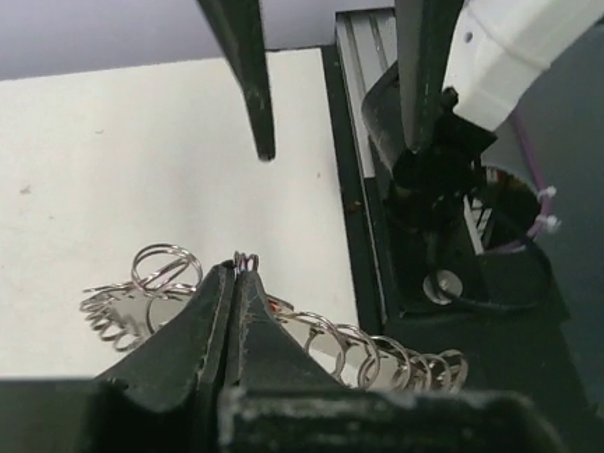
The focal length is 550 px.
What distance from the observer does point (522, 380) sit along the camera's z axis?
16.21 inches

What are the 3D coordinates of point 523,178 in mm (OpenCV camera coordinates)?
(203, -45, 523)

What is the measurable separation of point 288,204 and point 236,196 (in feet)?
0.166

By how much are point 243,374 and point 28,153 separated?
0.573 meters

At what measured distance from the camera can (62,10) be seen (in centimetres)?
62.7

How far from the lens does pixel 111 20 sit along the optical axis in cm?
64.6

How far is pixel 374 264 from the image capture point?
0.475m

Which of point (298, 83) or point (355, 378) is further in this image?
point (298, 83)

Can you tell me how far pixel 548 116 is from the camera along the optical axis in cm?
56.6

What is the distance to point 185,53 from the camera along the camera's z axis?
2.279 feet

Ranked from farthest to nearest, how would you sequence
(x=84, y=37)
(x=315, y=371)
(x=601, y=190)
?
(x=84, y=37), (x=601, y=190), (x=315, y=371)

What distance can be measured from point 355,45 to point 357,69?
0.043m

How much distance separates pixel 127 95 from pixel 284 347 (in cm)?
57.9

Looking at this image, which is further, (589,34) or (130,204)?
(589,34)

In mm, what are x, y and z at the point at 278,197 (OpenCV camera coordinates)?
(-23, -27, 518)

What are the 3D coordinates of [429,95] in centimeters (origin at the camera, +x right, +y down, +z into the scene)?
(3.8, -4.0, 17.0)

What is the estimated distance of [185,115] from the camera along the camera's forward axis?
0.588m

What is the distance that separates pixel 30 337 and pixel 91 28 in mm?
398

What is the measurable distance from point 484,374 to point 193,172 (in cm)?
31.6

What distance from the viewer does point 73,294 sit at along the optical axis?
0.465m

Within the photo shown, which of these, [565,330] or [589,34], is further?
[589,34]

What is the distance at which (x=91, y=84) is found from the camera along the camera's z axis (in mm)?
625

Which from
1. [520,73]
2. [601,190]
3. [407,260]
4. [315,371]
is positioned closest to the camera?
[315,371]
